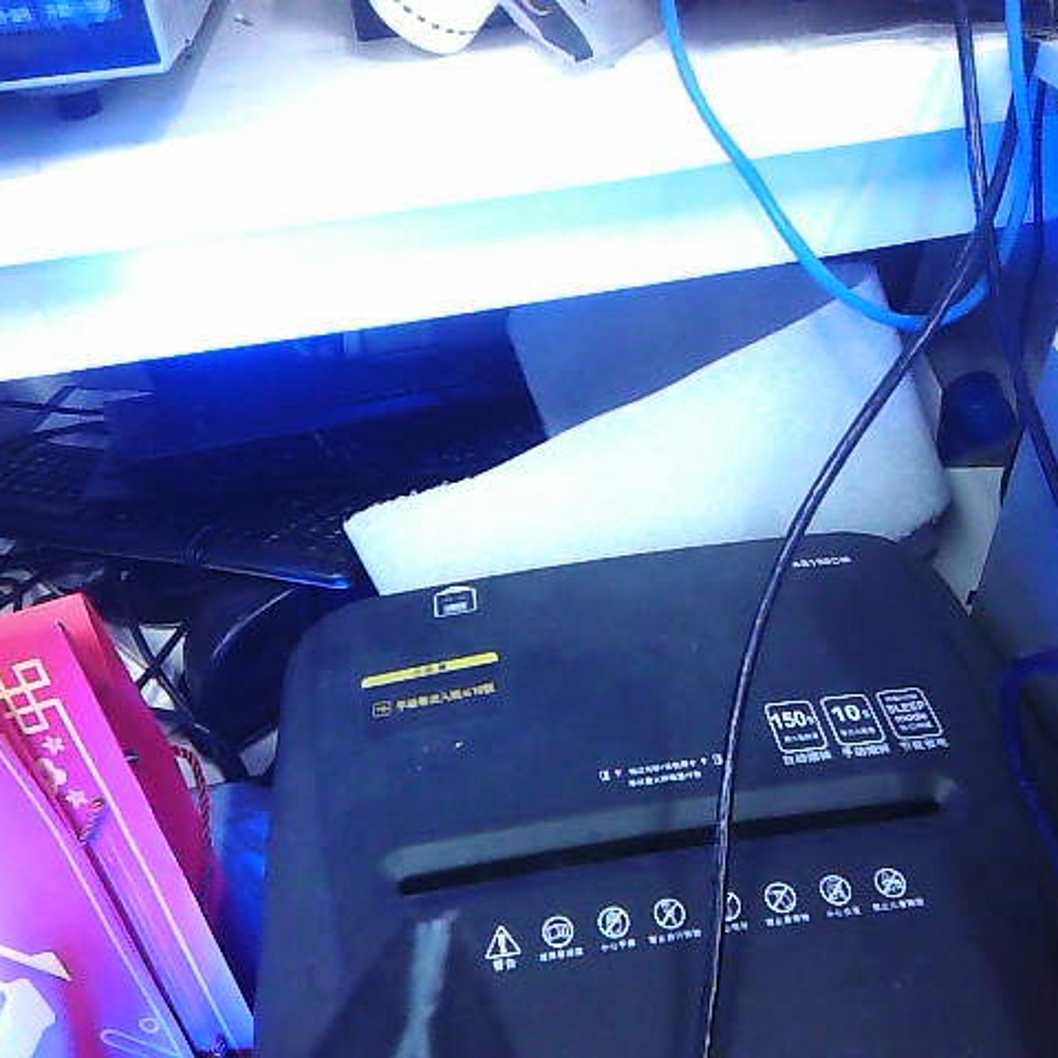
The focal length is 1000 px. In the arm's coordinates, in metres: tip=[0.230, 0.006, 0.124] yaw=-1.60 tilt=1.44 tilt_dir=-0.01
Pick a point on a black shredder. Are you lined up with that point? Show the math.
Black shredder: pixel (664, 796)
Spot straight below the gripper: below the picture
Gap right in the picture ~ 0.037 m
Gap up in the picture ~ 0.212 m
Picture right, in the arm's axes = (cos(yaw), sin(yaw)) = (cos(-1.60), sin(-1.60)) = (-0.029, -1.000)
Picture up, in the arm's axes = (-sin(yaw), cos(yaw)) = (1.000, -0.029)
Move = gap right * picture right + gap up * picture up = 0.037 * (-0.029, -1.000) + 0.212 * (1.000, -0.029) = (0.211, -0.043) m
New position = tip + move = (0.230, 0.006) + (0.211, -0.043) = (0.441, -0.037) m
Length of the move = sqrt(0.211**2 + (-0.043)**2) = 0.215 m
Lined up (within 0.02 m)? 0.215 >= 0.02, so no
